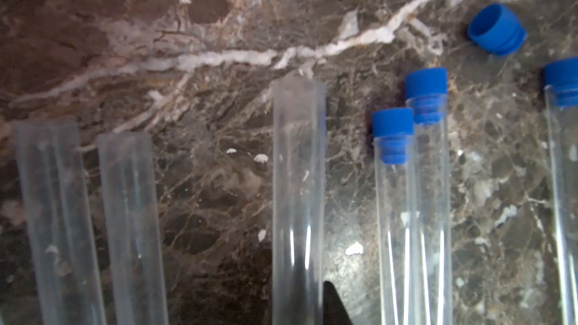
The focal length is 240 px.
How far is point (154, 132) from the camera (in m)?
0.090
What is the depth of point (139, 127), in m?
0.089
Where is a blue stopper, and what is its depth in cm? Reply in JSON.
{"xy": [498, 34], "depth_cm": 10.2}
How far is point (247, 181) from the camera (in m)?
0.096
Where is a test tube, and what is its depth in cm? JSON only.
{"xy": [126, 154], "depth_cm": 8.8}
